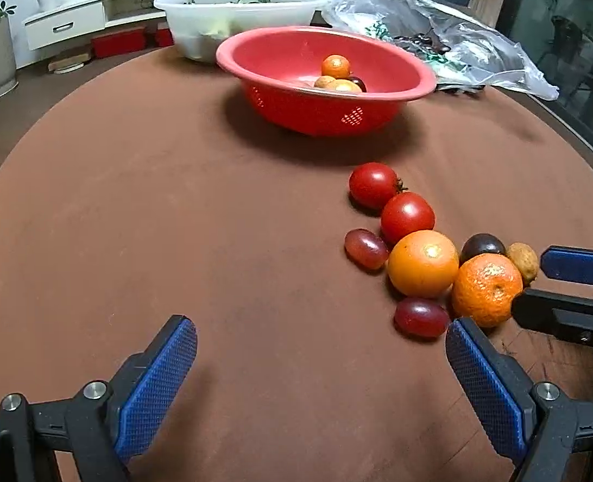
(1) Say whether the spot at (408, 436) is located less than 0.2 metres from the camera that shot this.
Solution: Yes
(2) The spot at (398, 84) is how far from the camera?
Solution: The spot at (398, 84) sits about 0.323 metres away.
